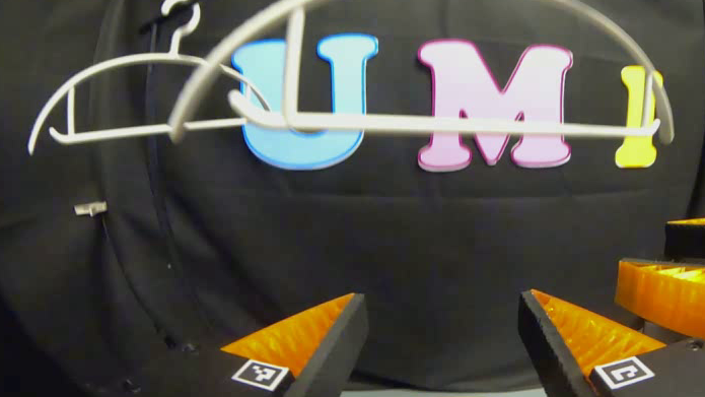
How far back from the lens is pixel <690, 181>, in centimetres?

52.6cm.

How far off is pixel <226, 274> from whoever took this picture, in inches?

It's about 31.5in away.

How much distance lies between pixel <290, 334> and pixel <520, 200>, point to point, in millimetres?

Straight line: 615mm.

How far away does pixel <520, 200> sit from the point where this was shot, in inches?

Pixel <520, 200> sits about 24.2in away.

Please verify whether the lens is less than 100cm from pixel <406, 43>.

yes

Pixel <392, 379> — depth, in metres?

It's about 0.791m away.

